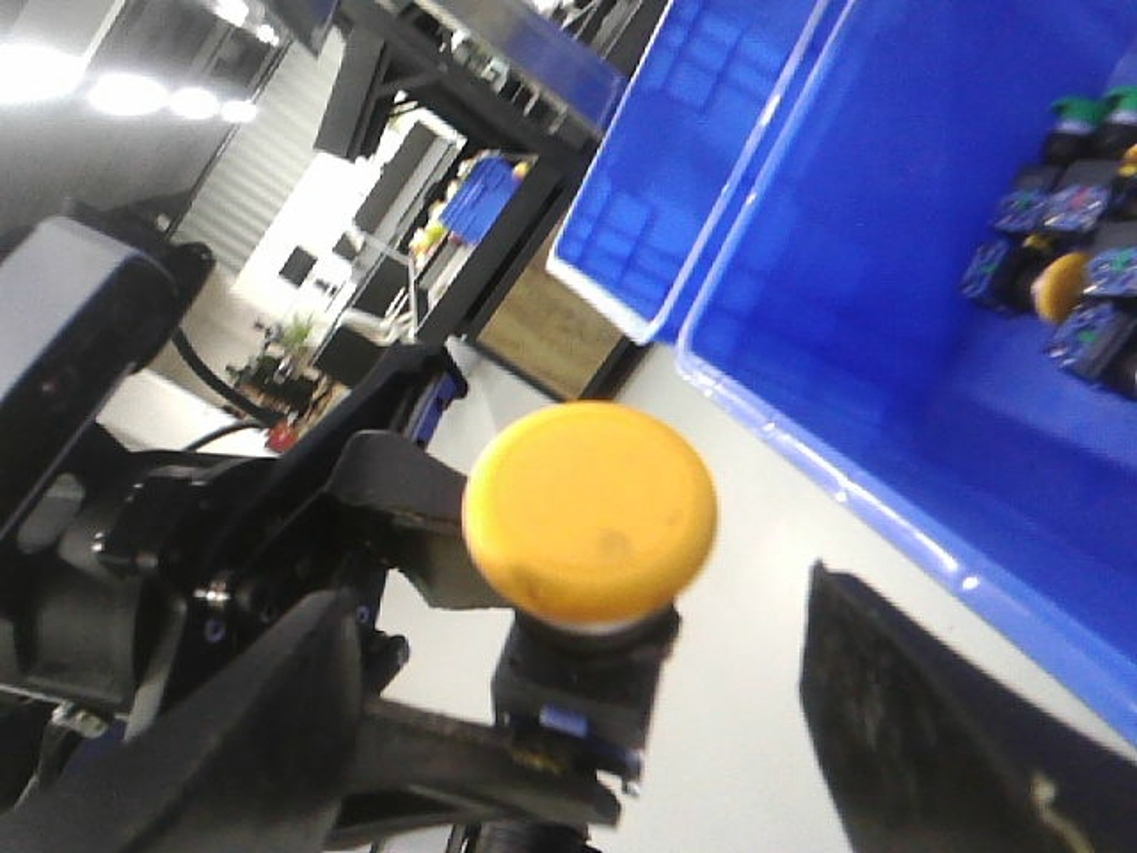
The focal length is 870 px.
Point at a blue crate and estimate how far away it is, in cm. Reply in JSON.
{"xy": [921, 404], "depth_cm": 54.2}
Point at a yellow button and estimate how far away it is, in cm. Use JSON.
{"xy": [590, 498], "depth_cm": 12.9}
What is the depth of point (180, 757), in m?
0.08
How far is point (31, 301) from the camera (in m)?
0.17
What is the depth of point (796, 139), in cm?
48.6
